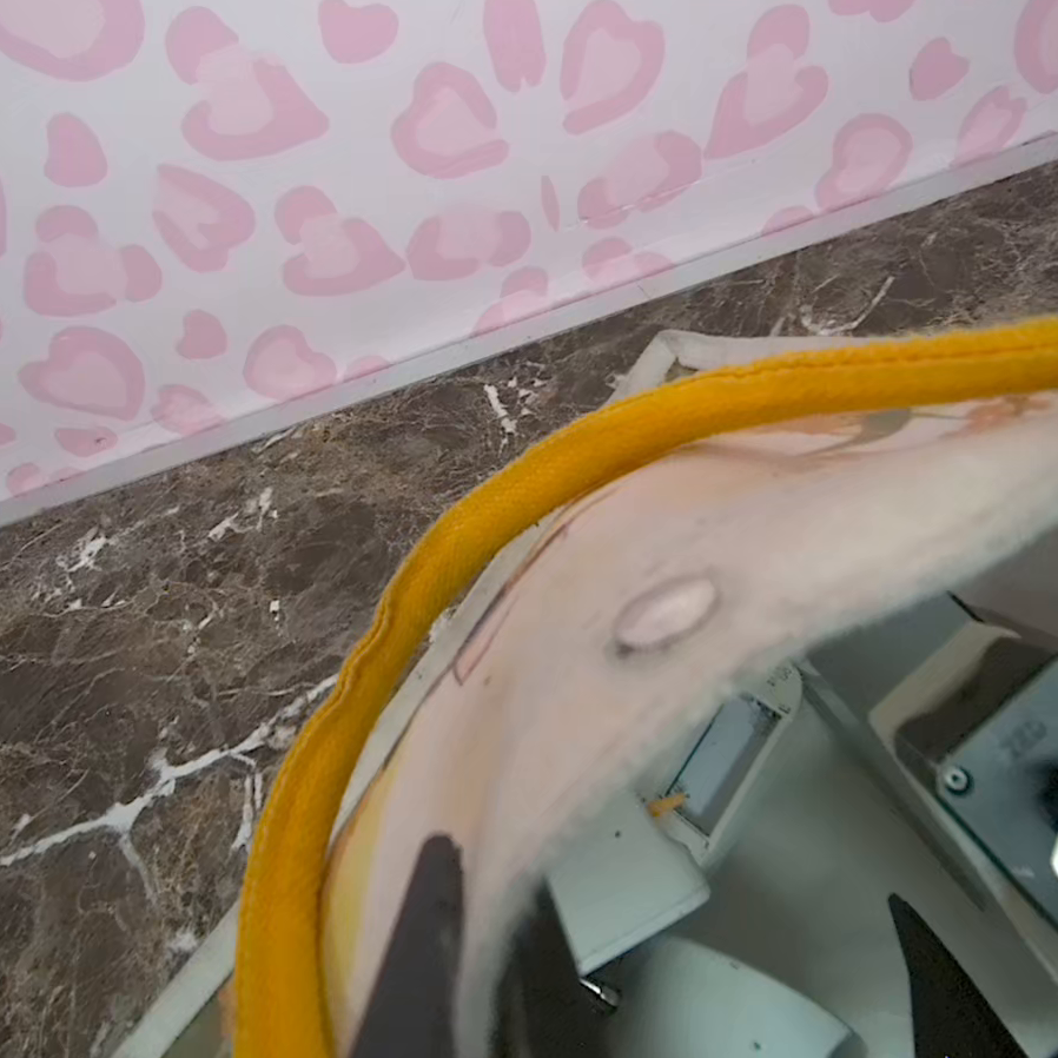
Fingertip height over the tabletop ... 25 cm
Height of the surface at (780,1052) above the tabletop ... 8 cm
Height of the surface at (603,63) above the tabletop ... 12 cm
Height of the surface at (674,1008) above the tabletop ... 7 cm
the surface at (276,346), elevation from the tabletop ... 3 cm
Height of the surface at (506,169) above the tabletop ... 9 cm
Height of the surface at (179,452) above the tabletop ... 0 cm
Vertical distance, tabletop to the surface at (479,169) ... 9 cm
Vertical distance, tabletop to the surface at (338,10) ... 19 cm
